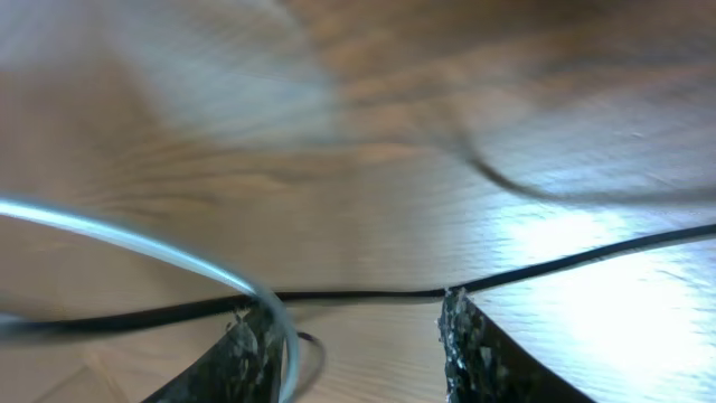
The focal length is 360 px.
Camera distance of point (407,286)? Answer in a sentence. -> From the lens, point (407,286) is about 20.1cm away.
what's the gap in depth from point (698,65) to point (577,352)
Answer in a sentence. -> Point (577,352) is more remote from the camera than point (698,65) by 5.7cm.
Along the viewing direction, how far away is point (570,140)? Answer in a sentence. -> Point (570,140) has a depth from the camera of 13.0cm.
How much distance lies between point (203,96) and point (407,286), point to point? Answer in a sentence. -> The distance separating point (203,96) and point (407,286) is roughly 17.1cm.
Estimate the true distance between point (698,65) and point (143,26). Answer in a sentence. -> In the real scene, point (698,65) and point (143,26) are separated by 27.9cm, point to point.
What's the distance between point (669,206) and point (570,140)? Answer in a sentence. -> The vector from point (669,206) to point (570,140) has a length of 3.8cm.
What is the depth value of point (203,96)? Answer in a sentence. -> As far as I can tell, point (203,96) is 22.9cm from the camera.
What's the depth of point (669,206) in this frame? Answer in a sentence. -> The distance from the camera to point (669,206) is 12.2cm.
